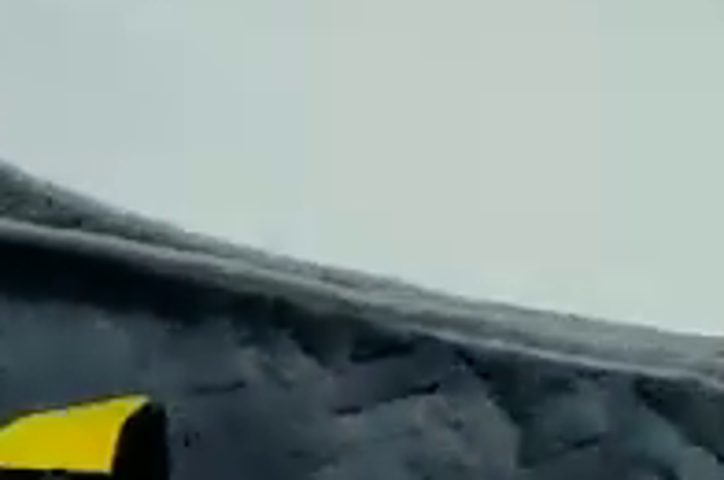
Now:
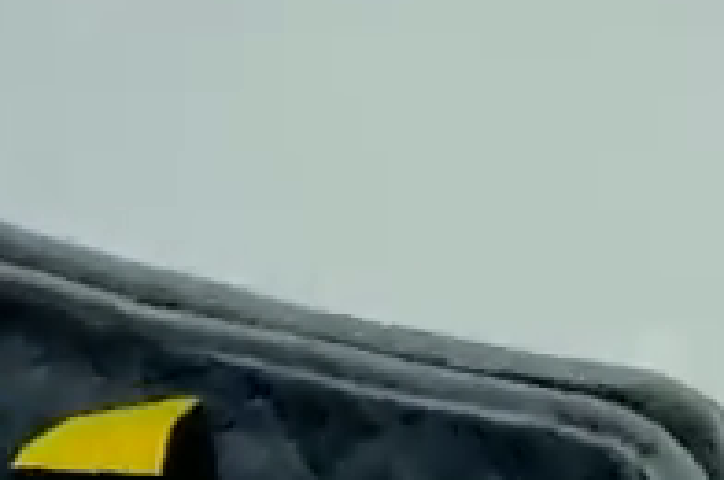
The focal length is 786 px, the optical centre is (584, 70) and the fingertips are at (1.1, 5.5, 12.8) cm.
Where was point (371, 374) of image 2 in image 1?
[558, 344]
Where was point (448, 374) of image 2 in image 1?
[615, 343]
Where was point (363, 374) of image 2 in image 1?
[552, 344]
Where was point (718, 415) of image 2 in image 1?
out of view
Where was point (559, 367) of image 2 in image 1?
[686, 338]
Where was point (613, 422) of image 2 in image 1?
out of view
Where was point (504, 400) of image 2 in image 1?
[661, 361]
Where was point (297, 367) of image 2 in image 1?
[493, 338]
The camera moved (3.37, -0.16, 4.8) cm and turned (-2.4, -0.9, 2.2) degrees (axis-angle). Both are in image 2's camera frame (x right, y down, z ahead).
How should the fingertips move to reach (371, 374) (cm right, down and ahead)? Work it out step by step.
Match in image 1: (558, 344)
Lens distortion: too large to triangulate
Depth ≈ 13.6 cm
Right of the camera ≈ -4.0 cm
Down from the camera ≈ 5.7 cm
Offset = (right, down, depth) - fingertips = (-4.0, 5.7, 13.6) - (1.1, 5.5, 12.8) = (-5.1, 0.2, 0.8) cm
Would the fingertips close on that exact spot? no
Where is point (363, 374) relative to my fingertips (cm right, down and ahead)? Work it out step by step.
Match in image 1: (552, 344)
Lens distortion: too large to triangulate
Depth ≈ 13.5 cm
Right of the camera ≈ -4.1 cm
Down from the camera ≈ 5.7 cm
Offset = (right, down, depth) - fingertips = (-4.1, 5.7, 13.5) - (1.1, 5.5, 12.8) = (-5.2, 0.2, 0.7) cm
Would the fingertips close on that exact spot? no
